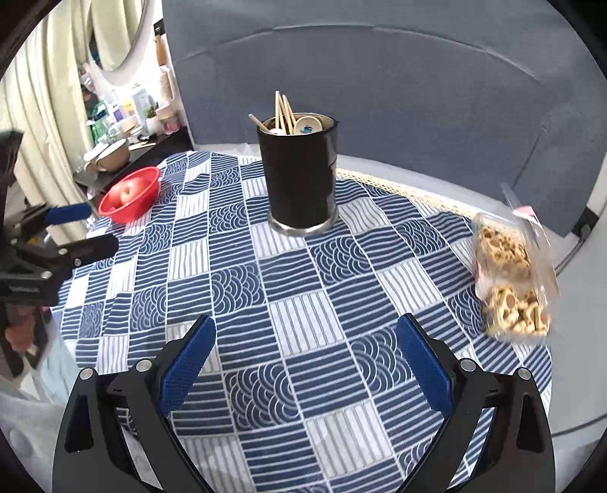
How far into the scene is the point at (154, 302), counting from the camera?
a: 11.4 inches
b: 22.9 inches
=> a
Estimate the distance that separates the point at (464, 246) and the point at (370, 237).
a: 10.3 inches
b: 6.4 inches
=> b
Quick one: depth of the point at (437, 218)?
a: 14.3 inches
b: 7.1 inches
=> a
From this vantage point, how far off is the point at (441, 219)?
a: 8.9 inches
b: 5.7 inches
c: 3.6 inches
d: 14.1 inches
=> d
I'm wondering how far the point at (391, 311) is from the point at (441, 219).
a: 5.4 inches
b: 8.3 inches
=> b
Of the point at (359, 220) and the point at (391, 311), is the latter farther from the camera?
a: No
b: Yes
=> a
